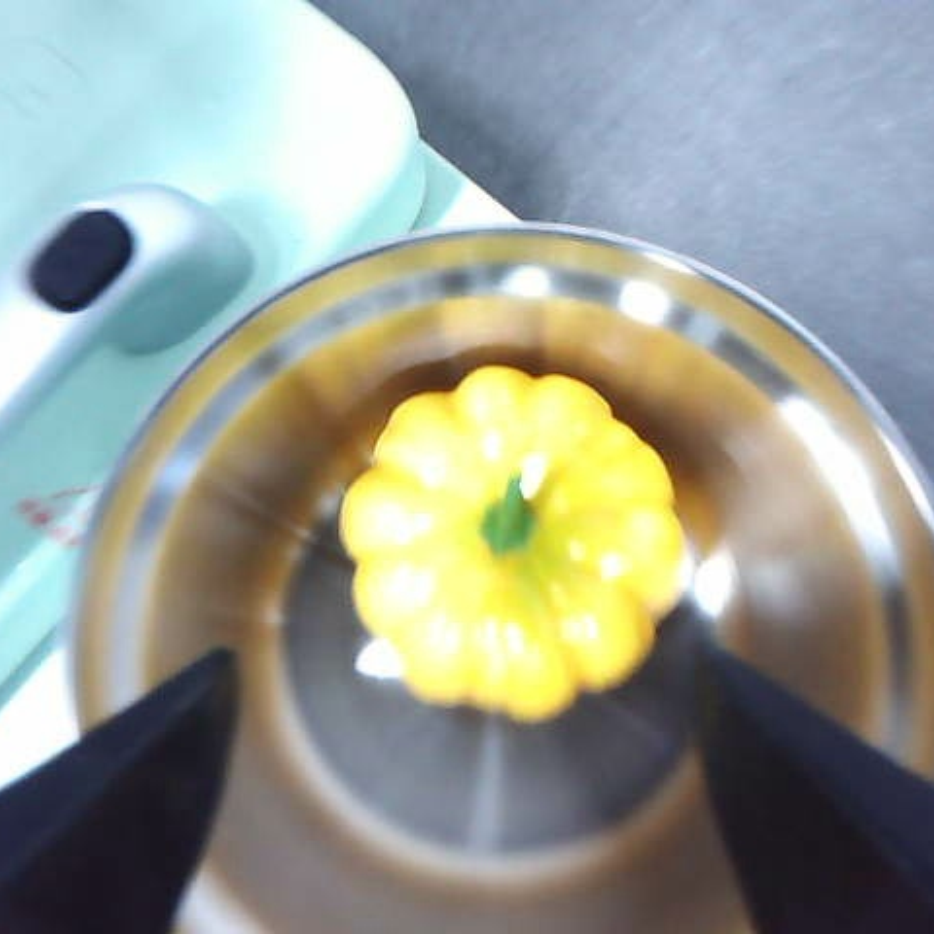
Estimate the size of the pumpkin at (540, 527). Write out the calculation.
True span ~ 7.4 cm
Opposite edges: (360, 618), (663, 466)
Span in pixels = sqrt((663 - 360)**2 + (618 - 466)**2) = 339 px
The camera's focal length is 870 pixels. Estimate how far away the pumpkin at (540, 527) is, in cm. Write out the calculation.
Distance = focal length * true span / span in pixels = 870 * 7.4 / 339 = 19.0 cm
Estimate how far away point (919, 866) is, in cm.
7.1
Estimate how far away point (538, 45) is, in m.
0.31
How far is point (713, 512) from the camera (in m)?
0.19
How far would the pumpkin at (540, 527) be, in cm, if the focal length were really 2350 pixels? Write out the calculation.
Distance = focal length * true span / span in pixels = 2350 * 7.4 / 339 = 51.3 cm
